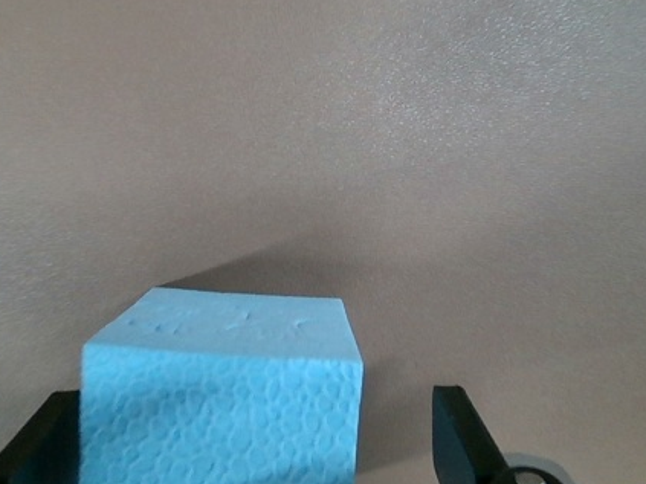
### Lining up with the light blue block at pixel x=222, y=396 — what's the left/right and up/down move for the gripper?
Just 0.5 centimetres left and 2.1 centimetres up.

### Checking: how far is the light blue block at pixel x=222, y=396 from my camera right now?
Roughly 12.1 centimetres from the viewpoint.

